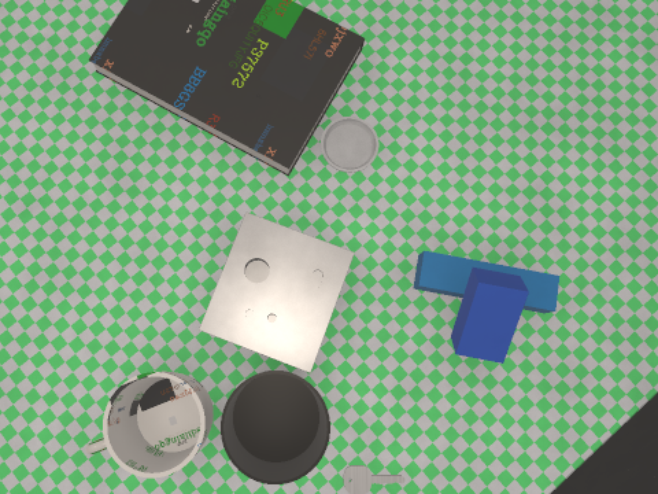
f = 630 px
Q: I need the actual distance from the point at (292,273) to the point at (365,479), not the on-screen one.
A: Approximately 20.9 cm
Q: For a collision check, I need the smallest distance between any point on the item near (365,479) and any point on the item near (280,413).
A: Approximately 3.8 cm
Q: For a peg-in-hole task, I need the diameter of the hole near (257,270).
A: Approximately 2.4 cm
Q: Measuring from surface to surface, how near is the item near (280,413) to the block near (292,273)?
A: Approximately 0.6 cm
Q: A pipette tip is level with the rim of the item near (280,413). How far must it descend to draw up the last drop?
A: Approximately 9.1 cm
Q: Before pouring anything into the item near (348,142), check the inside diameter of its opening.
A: Approximately 5.5 cm
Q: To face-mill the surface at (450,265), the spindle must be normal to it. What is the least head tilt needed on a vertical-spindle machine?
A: Approximately 0 deg
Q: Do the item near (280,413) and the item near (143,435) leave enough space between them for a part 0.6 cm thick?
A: Yes
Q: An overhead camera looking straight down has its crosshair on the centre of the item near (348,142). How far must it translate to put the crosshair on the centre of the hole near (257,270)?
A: Approximately 16.6 cm
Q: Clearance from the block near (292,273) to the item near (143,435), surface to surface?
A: Approximately 4.3 cm
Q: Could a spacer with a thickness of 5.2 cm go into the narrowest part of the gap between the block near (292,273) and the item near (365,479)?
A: Yes
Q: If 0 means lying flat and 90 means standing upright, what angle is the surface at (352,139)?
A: Approximately 0 deg
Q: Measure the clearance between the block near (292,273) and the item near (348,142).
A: Approximately 8.1 cm
